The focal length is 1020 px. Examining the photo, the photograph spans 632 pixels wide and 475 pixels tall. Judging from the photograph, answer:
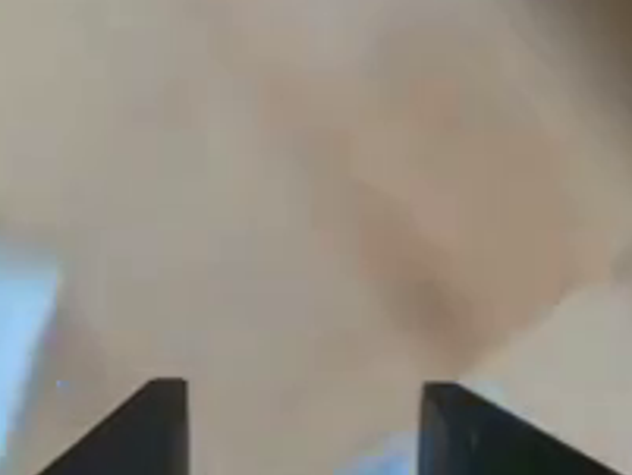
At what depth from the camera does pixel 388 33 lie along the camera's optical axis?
14.7 cm

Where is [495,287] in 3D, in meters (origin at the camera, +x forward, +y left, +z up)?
(0.152, -0.026, -0.007)

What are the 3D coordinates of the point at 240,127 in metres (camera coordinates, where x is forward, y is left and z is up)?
(0.145, 0.011, 0.016)

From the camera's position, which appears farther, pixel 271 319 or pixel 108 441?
pixel 271 319

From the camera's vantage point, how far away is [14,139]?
0.139 m

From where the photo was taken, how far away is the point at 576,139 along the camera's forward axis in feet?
0.502

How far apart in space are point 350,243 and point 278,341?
17mm

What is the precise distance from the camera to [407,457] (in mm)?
152

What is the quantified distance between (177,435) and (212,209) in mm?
58

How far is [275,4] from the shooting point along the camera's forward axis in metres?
0.144

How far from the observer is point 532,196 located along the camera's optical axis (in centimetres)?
15.2

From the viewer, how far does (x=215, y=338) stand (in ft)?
0.478

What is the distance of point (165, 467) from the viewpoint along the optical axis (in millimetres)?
84

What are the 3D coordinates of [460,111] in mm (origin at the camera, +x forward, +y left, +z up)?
(150, -20, 18)

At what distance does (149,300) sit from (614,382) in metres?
0.070

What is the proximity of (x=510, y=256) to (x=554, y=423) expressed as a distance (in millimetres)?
26

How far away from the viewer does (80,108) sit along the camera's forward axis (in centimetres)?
14.0

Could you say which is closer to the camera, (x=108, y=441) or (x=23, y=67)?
(x=108, y=441)

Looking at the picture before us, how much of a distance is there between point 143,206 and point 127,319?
1.6 centimetres

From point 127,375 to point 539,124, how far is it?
0.228 feet

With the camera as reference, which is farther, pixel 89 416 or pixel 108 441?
pixel 89 416
